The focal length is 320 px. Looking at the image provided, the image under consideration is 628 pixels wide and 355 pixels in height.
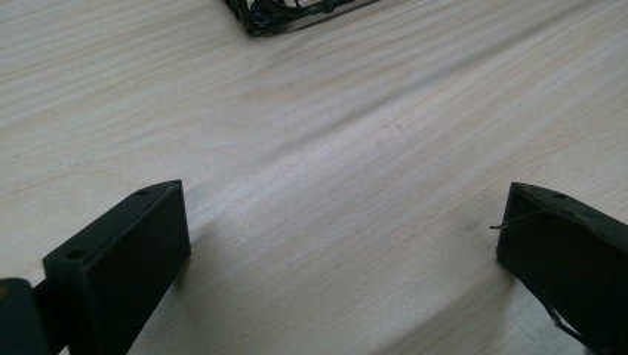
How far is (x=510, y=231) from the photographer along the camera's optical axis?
0.08 meters

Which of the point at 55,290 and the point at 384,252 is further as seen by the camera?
the point at 384,252

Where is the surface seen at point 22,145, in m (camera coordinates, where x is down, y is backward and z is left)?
(-0.012, -0.119, 0.109)

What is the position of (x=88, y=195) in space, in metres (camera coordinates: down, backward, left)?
(0.006, -0.111, 0.078)

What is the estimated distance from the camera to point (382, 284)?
3.83 inches

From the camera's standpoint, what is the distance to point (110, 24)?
146 mm

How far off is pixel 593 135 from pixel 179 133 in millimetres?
154

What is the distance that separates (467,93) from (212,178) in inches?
4.05

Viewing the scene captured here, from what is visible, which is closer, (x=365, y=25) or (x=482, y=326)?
(x=482, y=326)

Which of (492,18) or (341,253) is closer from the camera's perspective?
(341,253)

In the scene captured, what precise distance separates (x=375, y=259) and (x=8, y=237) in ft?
0.39

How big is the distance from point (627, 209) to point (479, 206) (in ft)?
0.16

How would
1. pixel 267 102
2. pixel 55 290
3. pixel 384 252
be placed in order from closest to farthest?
pixel 55 290
pixel 384 252
pixel 267 102

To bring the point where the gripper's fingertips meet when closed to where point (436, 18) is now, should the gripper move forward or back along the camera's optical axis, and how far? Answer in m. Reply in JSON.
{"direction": "forward", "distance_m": 0.031}

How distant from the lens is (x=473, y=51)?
13.6cm

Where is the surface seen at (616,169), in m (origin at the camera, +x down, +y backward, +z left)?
(-0.003, -0.112, -0.106)

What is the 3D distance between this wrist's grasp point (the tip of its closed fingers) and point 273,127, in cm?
3.7

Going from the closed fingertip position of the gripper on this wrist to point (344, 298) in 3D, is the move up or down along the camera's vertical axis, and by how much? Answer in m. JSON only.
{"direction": "down", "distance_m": 0.028}

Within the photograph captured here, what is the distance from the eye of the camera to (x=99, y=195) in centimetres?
11.1

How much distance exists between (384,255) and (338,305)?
0.02 m

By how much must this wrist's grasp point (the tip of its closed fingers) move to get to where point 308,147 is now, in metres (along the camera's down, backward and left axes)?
(-0.019, -0.004, 0.012)

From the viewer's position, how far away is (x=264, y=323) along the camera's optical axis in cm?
9.3

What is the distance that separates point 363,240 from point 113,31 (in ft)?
0.47

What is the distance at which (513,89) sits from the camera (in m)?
0.13

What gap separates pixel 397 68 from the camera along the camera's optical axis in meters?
0.13

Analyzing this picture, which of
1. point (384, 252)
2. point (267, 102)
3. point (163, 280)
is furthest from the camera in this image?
point (267, 102)

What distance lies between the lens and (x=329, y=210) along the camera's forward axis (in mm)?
107
